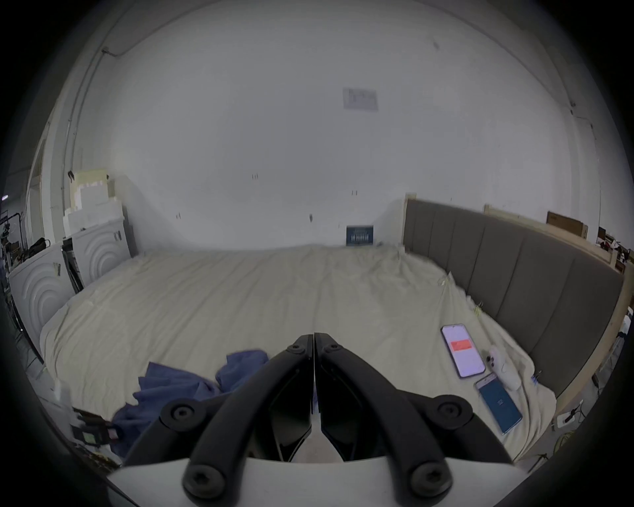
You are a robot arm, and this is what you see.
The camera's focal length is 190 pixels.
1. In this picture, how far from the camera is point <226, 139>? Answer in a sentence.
That's 37.8 in.
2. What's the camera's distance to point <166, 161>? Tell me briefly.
Looks like 38.2 in.
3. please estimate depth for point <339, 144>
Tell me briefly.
Looks like 39.3 in.
